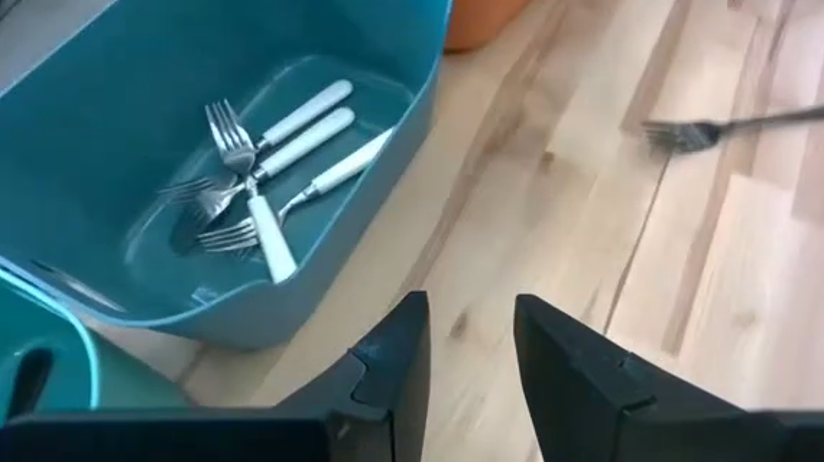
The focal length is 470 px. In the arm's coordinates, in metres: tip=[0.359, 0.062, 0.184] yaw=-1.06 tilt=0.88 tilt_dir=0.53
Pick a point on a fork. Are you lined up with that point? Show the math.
Fork: at (688, 137)
Spot straight below the gripper: (456, 428)
Gap right in the image ≈ 0.184 m
Gap up in the image ≈ 0.206 m
Image right, in the arm's axes = (cos(yaw), sin(yaw)) = (cos(-1.06), sin(-1.06)) = (0.489, -0.872)
Image up, in the arm's axes = (-sin(yaw), cos(yaw)) = (0.872, 0.489)
Move = gap right × image right + gap up × image up = 0.184 × (0.489, -0.872) + 0.206 × (0.872, 0.489) = (0.270, -0.060) m
Goal = tip + move = (0.359, 0.062) + (0.270, -0.060) = (0.629, 0.002) m
Length of the move = √(0.270² + (-0.060)²) = 0.277 m
Lined up (within 0.02 m)? 0.277 ≥ 0.02, so no
